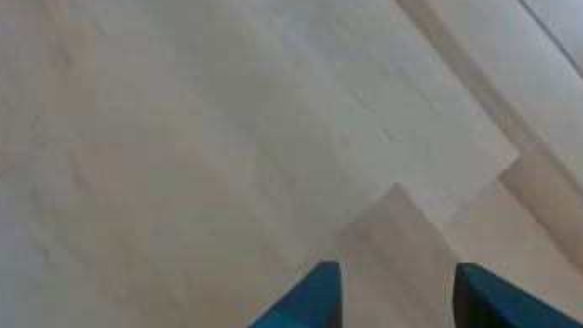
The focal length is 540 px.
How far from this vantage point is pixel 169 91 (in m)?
0.176

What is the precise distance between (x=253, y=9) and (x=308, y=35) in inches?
0.79

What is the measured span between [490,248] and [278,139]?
3.12 inches

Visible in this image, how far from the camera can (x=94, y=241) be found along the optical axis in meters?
0.161

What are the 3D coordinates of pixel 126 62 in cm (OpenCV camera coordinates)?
(-5.0, -3.1, 17.7)

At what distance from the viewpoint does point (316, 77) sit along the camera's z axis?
0.605 ft

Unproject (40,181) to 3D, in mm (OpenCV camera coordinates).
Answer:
(-70, 5, 164)

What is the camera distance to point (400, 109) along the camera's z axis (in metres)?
0.185

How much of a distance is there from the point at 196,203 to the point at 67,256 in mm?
38

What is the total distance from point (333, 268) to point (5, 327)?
0.330ft

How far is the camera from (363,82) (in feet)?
0.611

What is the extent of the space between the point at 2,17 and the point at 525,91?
173 millimetres

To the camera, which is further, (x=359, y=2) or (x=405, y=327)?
(x=359, y=2)

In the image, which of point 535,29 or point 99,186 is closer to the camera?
point 99,186

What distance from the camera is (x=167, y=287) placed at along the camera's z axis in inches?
6.28

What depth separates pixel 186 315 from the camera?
158mm

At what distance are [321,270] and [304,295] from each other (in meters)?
0.012

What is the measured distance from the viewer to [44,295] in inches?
6.11

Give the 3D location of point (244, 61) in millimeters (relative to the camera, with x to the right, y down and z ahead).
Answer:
(-14, -33, 183)

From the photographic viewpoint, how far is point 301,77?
0.184 m

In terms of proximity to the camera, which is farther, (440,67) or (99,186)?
(440,67)
